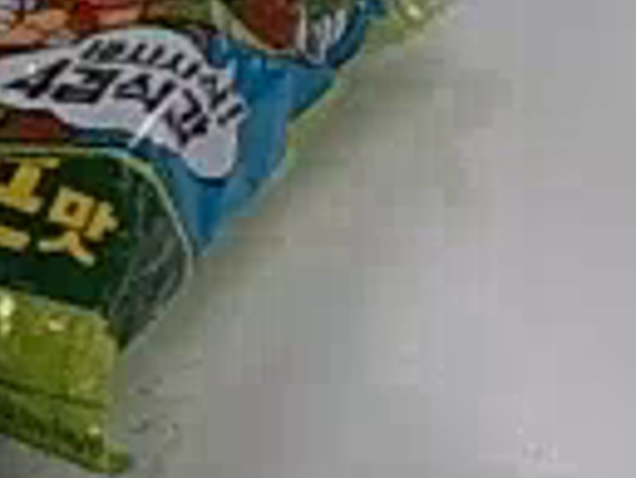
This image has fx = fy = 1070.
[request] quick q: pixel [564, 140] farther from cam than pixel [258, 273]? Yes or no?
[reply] Yes.
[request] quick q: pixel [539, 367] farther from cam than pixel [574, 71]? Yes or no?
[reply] No.
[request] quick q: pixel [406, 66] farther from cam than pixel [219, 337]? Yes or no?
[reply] Yes.
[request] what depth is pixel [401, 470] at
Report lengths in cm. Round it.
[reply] 22 cm.
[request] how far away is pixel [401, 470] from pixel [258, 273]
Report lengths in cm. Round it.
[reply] 7 cm.
